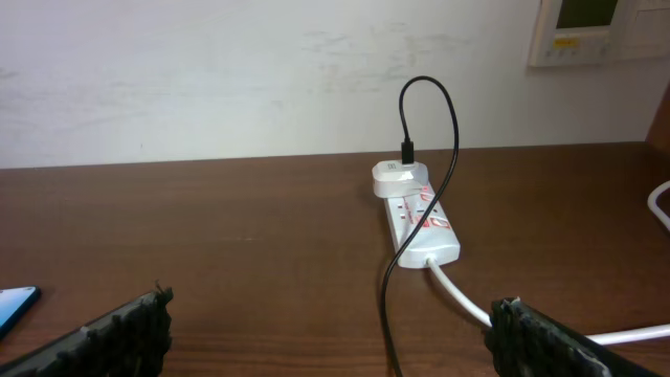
Prompt: Quick one: depth of the point at (x=320, y=361)?
Response: 26.8 cm.

Prompt: What depth does the camera see the point at (x=67, y=352) at?
Response: 6.1 cm.

Prompt: how far is the point at (x=69, y=347) from the point at (x=550, y=45) in real life
Response: 65.2 cm.

